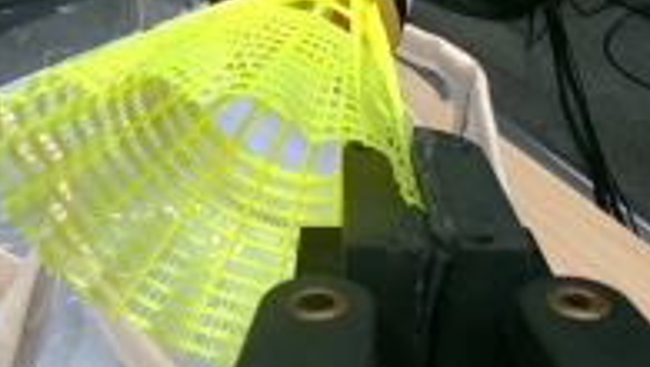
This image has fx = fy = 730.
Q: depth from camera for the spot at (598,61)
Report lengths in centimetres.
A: Roughly 156cm
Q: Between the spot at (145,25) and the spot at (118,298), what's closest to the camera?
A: The spot at (118,298)
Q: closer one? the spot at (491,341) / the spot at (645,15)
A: The spot at (491,341)
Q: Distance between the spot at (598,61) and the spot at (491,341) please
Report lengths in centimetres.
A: Roughly 161cm
